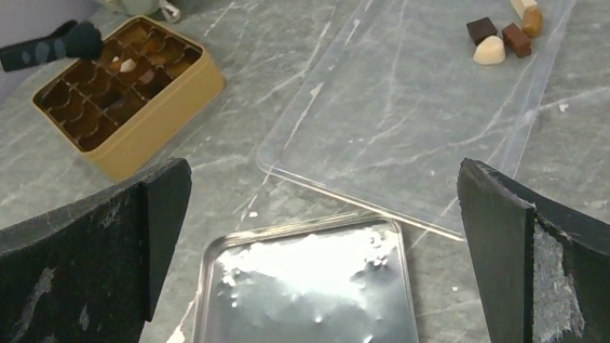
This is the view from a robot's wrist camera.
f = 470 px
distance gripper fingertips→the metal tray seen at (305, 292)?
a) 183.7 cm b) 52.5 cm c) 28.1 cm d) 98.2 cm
c
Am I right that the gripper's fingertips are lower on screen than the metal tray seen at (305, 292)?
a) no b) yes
a
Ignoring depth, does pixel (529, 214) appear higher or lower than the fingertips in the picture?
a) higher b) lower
b
